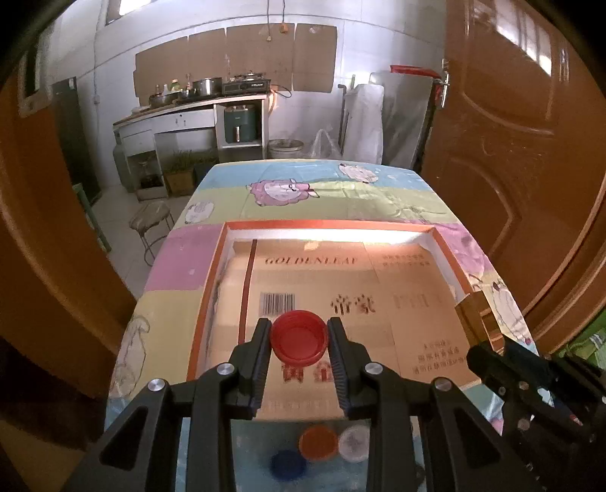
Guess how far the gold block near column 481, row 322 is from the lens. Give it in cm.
Around 10.6 centimetres.
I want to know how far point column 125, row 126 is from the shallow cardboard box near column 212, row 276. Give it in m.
Estimated: 1.845 metres.
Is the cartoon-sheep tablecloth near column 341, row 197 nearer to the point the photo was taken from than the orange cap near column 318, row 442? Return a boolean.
false
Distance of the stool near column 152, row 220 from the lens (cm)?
99.3 centimetres or so.
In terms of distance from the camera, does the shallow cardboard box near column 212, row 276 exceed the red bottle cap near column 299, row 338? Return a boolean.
true
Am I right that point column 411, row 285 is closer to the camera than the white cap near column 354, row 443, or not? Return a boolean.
false
